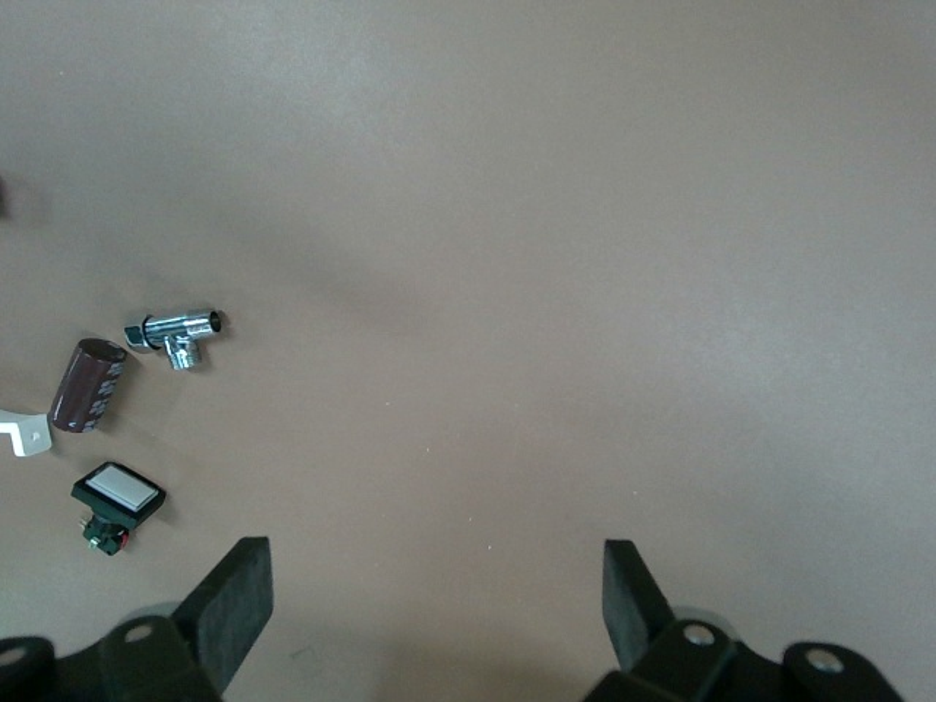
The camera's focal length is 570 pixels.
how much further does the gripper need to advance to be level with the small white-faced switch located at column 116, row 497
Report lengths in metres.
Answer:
0.221 m
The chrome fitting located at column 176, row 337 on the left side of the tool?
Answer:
yes
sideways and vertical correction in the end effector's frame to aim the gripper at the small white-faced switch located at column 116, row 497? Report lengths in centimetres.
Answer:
left 23.7 cm; down 5.5 cm
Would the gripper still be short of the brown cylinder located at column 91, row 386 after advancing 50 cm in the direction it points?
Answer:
no
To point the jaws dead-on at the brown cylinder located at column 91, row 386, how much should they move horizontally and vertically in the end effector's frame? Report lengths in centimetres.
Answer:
left 24.7 cm; up 2.3 cm
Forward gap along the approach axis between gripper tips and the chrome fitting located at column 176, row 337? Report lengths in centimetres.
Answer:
21.4 cm
